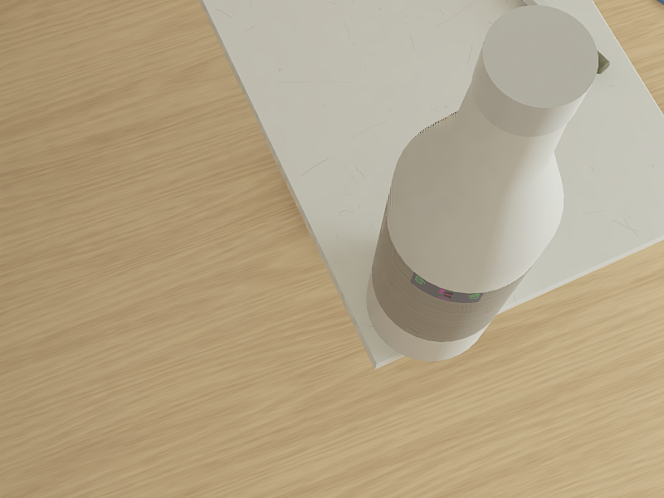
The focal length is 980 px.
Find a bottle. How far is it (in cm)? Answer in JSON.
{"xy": [480, 188], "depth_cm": 29.8}
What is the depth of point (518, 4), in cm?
52.5
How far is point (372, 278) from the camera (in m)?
0.430
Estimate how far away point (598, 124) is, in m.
0.503
